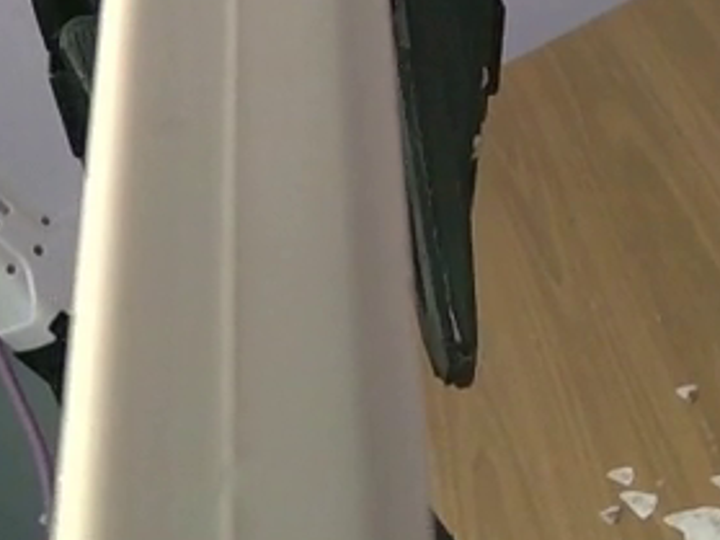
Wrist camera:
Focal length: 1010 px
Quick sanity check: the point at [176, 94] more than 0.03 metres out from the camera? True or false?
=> true
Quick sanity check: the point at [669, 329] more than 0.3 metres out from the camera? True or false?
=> true
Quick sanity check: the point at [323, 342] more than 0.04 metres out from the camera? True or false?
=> true
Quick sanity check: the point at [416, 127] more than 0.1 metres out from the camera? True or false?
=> true
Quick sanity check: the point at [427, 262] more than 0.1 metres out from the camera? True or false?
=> true
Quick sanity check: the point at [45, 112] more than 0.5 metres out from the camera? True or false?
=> true
